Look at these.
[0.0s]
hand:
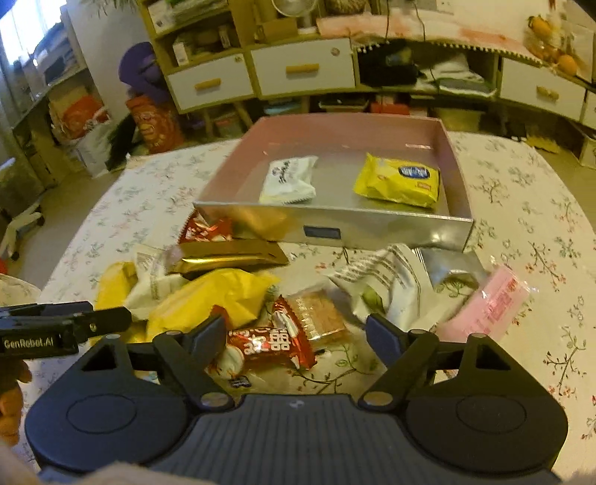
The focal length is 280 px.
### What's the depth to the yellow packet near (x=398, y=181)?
24.9cm.

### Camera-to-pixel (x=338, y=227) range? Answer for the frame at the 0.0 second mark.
22.3cm.

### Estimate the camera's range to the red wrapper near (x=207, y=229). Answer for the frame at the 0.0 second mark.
25.2cm.

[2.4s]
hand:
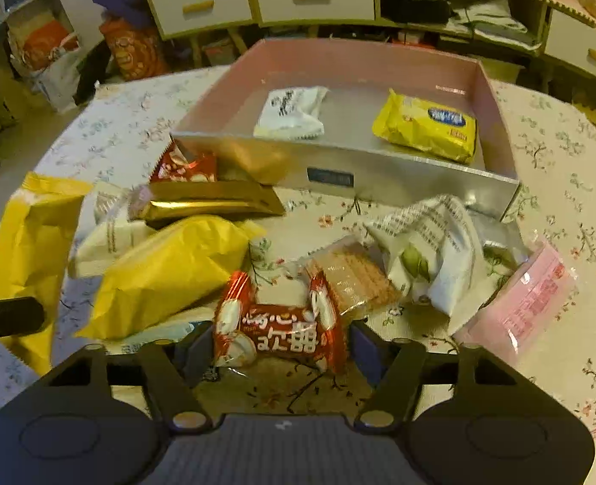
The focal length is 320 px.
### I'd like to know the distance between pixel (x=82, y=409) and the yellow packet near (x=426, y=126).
25.8cm.

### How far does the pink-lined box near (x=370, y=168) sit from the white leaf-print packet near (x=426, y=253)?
7.1cm.

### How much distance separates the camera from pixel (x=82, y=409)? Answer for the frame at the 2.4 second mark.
4.8cm.

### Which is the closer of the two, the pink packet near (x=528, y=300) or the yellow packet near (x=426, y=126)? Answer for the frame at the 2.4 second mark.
The pink packet.

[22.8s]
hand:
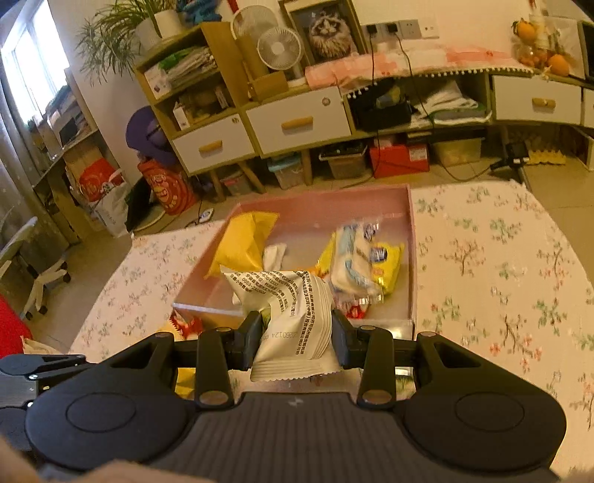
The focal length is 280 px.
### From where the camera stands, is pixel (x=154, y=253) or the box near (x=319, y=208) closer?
The box near (x=319, y=208).

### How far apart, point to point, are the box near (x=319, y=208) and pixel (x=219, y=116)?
84.0cm.

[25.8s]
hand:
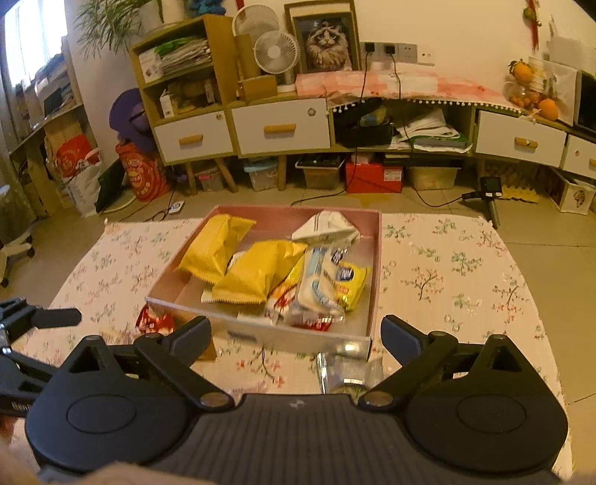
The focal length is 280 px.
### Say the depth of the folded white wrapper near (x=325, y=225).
33.1cm.

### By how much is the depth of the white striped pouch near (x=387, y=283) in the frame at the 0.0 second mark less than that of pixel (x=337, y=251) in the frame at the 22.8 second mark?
9.0cm.

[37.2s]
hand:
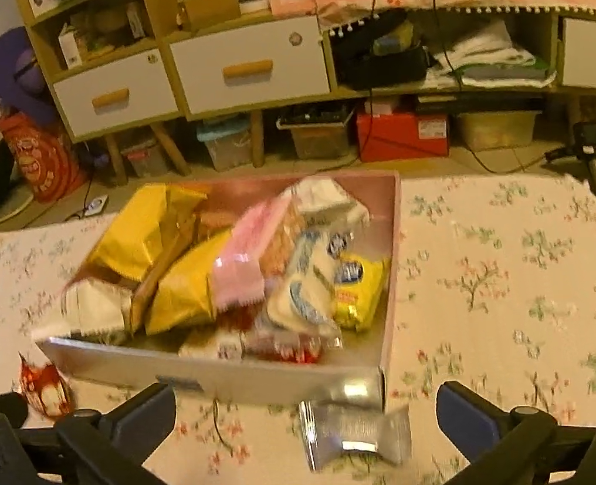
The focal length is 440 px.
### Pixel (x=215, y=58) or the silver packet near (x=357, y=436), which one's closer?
The silver packet near (x=357, y=436).

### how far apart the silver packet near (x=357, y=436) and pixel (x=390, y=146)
93.0cm.

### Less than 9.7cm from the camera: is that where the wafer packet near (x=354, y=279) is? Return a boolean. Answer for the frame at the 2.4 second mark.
False

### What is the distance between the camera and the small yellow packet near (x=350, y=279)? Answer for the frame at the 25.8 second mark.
29.2cm.

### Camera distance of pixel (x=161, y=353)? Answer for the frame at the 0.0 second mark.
7.4cm.

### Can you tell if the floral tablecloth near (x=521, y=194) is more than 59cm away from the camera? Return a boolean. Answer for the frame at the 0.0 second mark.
False

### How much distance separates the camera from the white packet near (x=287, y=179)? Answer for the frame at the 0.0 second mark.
28.8cm.

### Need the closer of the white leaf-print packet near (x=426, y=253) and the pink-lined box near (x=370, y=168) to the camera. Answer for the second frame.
The white leaf-print packet.

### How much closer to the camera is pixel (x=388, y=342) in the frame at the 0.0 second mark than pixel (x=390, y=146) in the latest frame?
95.6cm.

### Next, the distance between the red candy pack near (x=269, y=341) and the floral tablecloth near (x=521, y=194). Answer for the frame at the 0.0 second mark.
32.4cm.

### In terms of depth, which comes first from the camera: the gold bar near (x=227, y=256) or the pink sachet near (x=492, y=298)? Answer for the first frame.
The pink sachet.

